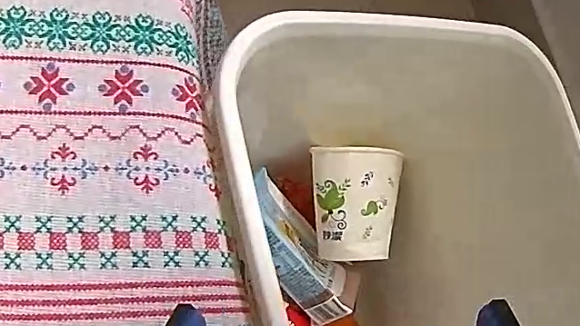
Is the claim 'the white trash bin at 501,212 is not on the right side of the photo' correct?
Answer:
No
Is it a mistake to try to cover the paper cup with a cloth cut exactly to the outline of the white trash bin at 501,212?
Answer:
No
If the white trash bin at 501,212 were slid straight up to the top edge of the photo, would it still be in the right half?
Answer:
Yes
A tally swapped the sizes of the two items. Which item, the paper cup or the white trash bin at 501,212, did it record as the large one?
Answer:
The paper cup
